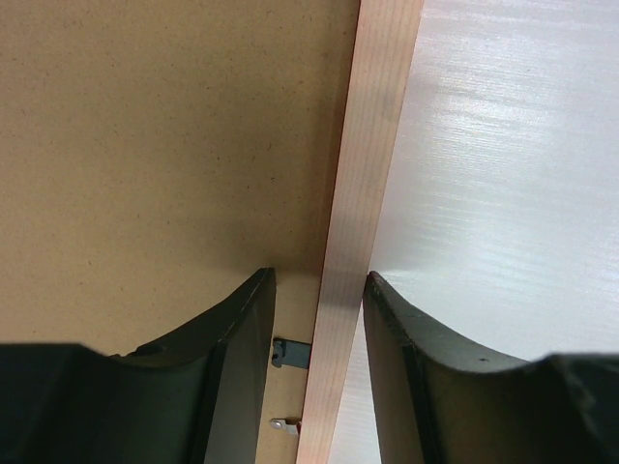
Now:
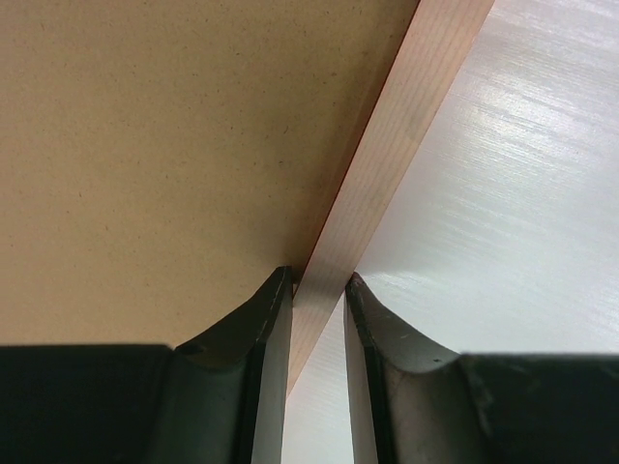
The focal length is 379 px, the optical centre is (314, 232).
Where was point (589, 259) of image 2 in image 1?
[503, 199]
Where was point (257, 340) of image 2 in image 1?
on the gripper
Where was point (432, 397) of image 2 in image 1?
on the gripper
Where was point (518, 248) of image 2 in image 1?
[437, 203]
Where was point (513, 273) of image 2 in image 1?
[440, 228]
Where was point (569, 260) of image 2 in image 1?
[486, 204]
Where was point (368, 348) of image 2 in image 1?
on the gripper
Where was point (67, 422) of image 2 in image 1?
on the gripper
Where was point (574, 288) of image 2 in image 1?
[500, 230]
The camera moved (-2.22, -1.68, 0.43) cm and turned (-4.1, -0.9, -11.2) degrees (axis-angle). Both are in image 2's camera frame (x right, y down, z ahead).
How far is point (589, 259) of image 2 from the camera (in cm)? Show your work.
Match in image 1: (503, 199)
Lens distortion: small
With the camera's turn undone = (503, 199) rotated by (4.1, 0.9, 11.2) degrees = (517, 210)
Parallax in x = 517 − 589 = -72 px
Pixels from centre = 517 − 314 = 203 px
Depth = (focal length × move right − pixels from centre × move ahead) ÷ parallax = (379 × (-2.22) − 203 × 0.43) ÷ (-72) = (-841.38 − 87.29) ÷ (-72) = -928.67 ÷ (-72) = 12.9 cm
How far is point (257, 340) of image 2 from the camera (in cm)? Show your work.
Match in image 1: it moves with the camera, so can't triangulate
Depth ≈ 8.0 cm
